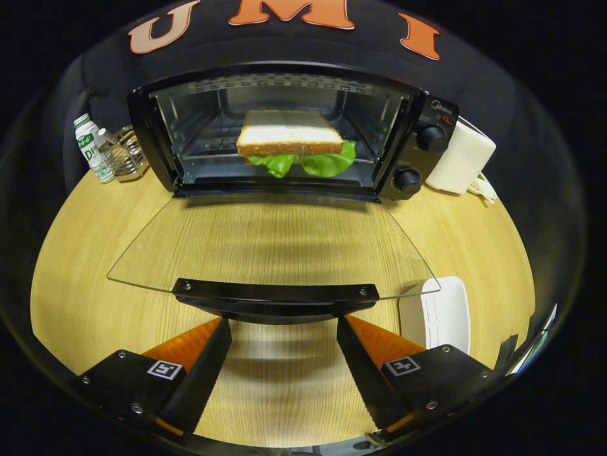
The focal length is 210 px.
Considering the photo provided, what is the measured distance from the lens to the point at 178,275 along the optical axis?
7.42 inches

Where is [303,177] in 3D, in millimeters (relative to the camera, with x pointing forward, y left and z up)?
(242, -1, 70)

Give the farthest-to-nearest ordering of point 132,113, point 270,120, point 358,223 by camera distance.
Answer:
point 358,223 → point 270,120 → point 132,113

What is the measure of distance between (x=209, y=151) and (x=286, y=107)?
0.623 feet

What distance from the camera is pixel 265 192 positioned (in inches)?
9.34

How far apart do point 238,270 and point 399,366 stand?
18.2 cm

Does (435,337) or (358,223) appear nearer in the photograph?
(435,337)

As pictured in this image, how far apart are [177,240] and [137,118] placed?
16.8cm

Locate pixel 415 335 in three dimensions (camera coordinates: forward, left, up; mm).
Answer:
(154, -113, -117)

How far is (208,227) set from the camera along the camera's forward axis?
0.761 ft

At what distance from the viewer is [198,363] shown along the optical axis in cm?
7.1

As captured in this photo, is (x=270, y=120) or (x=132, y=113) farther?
(x=270, y=120)

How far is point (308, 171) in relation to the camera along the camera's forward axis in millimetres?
192

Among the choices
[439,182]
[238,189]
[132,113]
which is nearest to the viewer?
[132,113]

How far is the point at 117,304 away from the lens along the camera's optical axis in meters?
0.147

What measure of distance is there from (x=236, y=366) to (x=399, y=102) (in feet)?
1.084

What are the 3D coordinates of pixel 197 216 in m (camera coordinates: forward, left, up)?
(0.240, 0.134, 0.017)

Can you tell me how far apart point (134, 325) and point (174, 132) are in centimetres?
24.4

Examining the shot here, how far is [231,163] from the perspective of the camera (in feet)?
0.794

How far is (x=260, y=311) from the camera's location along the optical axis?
0.348ft

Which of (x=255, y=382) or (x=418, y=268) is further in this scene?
(x=418, y=268)

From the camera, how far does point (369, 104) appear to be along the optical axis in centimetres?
22.6

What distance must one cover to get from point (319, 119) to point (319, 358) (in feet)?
0.937
